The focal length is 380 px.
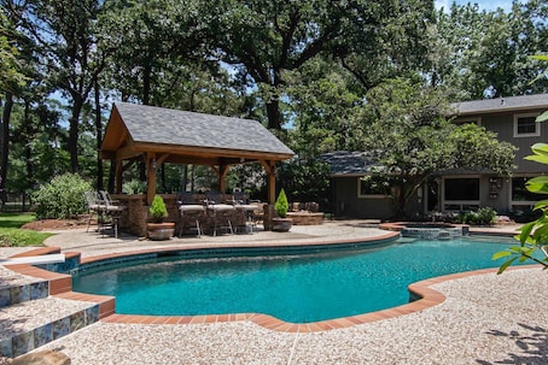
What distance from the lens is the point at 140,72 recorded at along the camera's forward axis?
24.1 metres

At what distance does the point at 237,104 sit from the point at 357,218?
12401mm

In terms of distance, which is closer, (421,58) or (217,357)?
(217,357)

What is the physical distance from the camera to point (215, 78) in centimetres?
2447

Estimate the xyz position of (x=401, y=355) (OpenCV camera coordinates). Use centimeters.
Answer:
(109, 149, 307)

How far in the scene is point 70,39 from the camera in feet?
75.3

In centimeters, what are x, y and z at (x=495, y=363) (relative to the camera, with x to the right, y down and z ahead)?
(182, 149, 286)

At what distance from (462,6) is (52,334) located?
36070 millimetres

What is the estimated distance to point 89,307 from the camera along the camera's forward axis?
4.33 meters

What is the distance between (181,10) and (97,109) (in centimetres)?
996

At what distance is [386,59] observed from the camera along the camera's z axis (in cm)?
2195

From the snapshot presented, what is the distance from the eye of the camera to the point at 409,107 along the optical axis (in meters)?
15.2

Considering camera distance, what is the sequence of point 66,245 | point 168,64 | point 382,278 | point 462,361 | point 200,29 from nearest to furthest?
point 462,361
point 382,278
point 66,245
point 200,29
point 168,64

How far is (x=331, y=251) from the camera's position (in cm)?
1000

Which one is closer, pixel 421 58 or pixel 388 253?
pixel 388 253

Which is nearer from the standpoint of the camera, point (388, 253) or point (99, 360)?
point (99, 360)

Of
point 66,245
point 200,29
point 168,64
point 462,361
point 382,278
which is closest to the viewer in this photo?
point 462,361

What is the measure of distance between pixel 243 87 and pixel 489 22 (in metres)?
19.5

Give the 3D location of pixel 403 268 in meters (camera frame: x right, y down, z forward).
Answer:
(2.92, 1.92, 8.16)

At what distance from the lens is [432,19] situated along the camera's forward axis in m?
21.2

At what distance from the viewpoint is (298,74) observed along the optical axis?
1986 centimetres

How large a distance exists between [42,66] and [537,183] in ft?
86.6

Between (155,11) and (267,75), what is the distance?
626 centimetres
